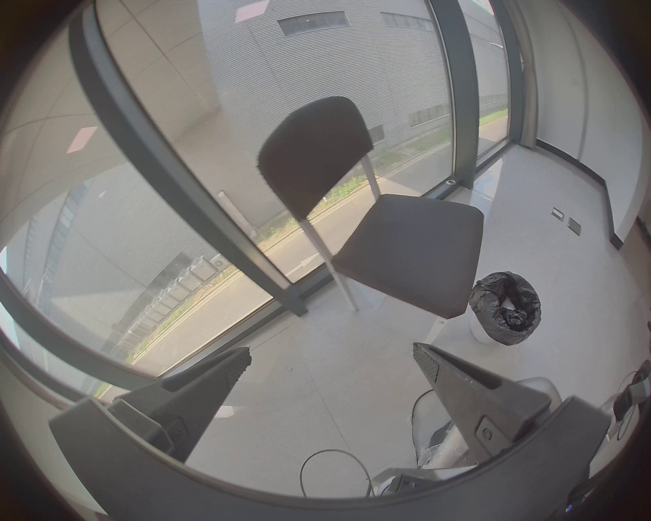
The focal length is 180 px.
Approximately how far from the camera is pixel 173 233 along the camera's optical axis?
0.547 metres

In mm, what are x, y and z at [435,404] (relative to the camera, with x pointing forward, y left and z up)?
(477, -420, -544)

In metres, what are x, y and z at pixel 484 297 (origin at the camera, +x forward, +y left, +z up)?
(0.446, -0.522, -0.122)

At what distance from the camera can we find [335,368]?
707 millimetres

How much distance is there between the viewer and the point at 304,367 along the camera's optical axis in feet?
2.459

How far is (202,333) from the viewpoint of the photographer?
88.2 cm

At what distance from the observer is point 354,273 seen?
0.470 m

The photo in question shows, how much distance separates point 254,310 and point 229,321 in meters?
0.175

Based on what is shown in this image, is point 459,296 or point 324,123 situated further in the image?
point 324,123

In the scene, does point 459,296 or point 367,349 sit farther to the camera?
point 367,349

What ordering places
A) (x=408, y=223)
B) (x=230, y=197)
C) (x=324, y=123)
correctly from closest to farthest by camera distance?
(x=324, y=123) → (x=408, y=223) → (x=230, y=197)

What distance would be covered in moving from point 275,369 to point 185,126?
1085 mm

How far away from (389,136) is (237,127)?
2.257 ft

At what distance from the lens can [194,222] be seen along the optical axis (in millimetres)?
426

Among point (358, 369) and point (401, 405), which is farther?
point (358, 369)

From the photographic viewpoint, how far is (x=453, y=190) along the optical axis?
1.062 m

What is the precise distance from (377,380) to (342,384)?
147mm

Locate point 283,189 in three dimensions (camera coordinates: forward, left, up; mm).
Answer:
(352, 87, 152)

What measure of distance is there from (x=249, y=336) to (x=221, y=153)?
93.8cm

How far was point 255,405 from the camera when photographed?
0.678 metres

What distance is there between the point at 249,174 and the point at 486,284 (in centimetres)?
92.0

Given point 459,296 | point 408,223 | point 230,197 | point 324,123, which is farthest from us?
point 230,197

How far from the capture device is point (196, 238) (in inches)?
23.83
